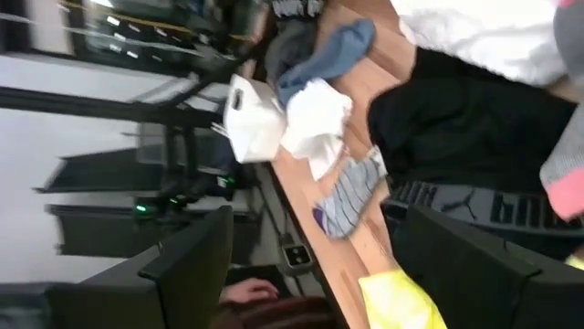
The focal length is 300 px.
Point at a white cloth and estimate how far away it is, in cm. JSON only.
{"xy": [319, 108], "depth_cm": 42.4}
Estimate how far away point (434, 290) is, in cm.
8.9
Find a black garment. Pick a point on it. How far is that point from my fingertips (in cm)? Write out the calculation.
Where the fingertips would meet: at (326, 214), depth ≈ 10.9 cm
Black garment: at (467, 126), depth ≈ 26.0 cm
Forward = object depth - fingertip depth = 26.0 - 10.9 = 15.1 cm
Right of the fingertips ≈ 14.0 cm
Down from the fingertips ≈ -5.2 cm
Total distance = √(forward² + right² + down²) = √(15.1² + 14.0² + (-5.2)²) = 21.2 cm
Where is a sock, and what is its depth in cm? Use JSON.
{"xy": [338, 210], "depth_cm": 44.6}
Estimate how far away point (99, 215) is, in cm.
256.9
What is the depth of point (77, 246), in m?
2.626
